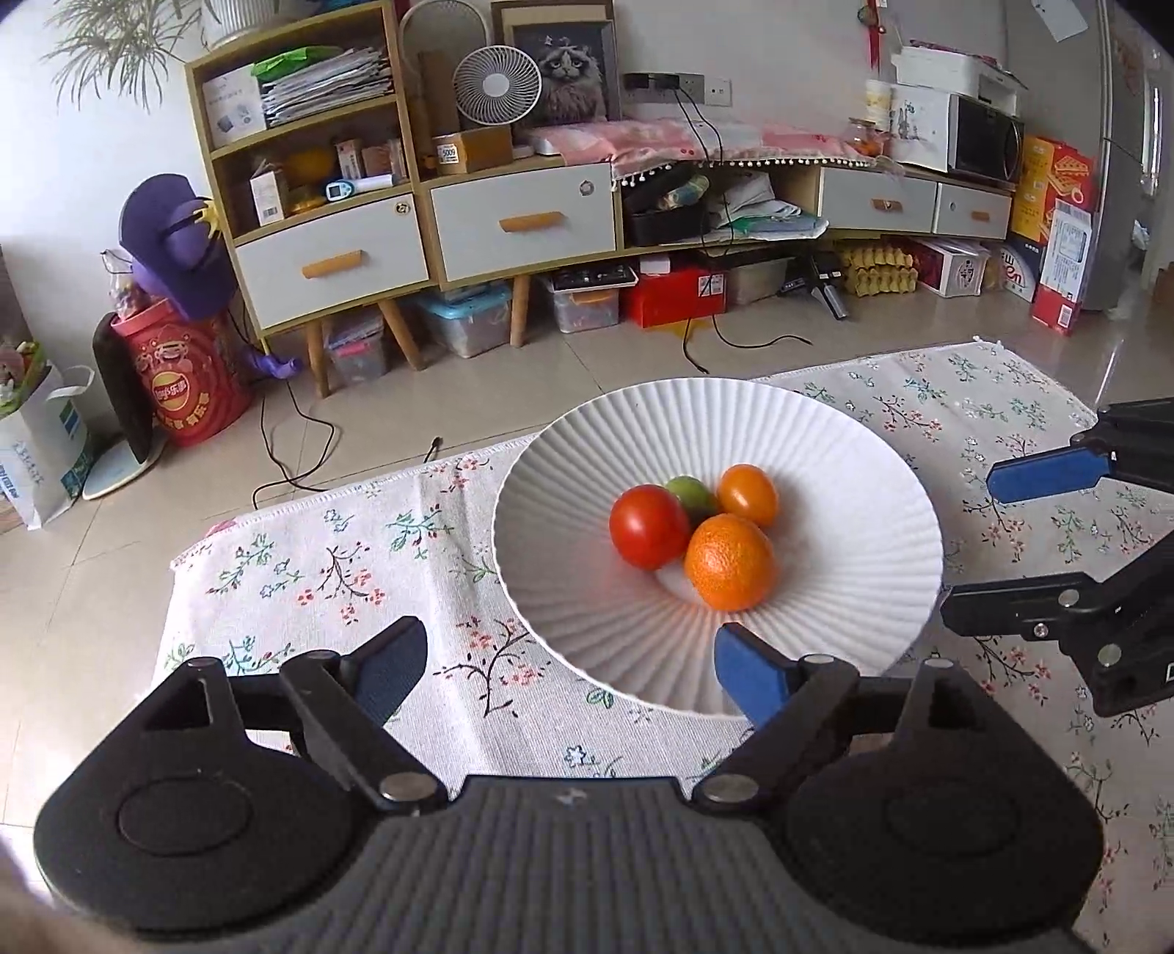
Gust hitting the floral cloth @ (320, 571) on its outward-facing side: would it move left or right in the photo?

right

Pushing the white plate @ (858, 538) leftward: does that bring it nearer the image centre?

yes

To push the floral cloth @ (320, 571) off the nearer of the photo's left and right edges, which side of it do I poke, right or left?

right

